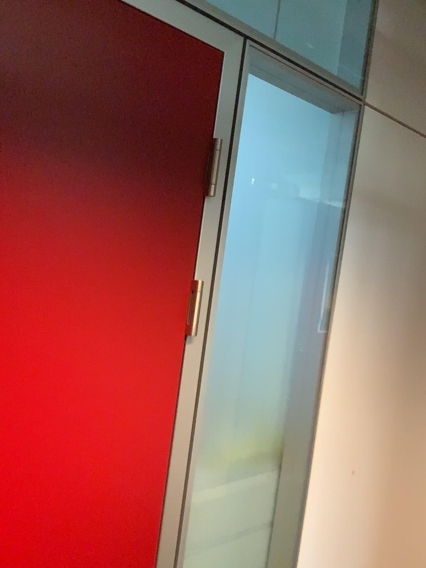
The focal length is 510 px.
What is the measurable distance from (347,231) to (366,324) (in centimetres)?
31

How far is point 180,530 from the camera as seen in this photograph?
46.5 inches

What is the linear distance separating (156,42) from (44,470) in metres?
0.82

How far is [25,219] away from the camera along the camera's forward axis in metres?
0.84

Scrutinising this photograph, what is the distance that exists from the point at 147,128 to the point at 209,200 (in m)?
0.21

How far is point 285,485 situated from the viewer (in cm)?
151

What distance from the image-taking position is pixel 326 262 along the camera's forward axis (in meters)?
1.46

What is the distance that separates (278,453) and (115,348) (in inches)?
31.1

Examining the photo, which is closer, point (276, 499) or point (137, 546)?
point (137, 546)

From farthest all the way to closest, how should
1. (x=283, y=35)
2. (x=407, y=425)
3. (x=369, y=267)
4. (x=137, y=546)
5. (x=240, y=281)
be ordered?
1. (x=407, y=425)
2. (x=283, y=35)
3. (x=369, y=267)
4. (x=240, y=281)
5. (x=137, y=546)

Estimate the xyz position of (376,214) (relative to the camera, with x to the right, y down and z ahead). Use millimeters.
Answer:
(498, -211, 1547)

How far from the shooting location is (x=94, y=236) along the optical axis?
92 centimetres

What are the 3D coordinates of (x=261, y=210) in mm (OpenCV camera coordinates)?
(130, -197, 1352)

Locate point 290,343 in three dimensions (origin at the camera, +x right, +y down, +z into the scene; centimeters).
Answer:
(23, 18, 155)

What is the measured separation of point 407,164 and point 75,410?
1.27m

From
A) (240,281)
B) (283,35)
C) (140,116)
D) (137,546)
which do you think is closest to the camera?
(140,116)

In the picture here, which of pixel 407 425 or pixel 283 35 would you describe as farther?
pixel 407 425

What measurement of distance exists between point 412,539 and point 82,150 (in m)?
1.97

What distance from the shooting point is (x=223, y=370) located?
1336 mm

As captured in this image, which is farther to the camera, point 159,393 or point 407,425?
point 407,425

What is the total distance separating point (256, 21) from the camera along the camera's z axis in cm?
183

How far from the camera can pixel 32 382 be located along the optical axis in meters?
0.88

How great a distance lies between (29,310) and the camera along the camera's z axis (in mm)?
864
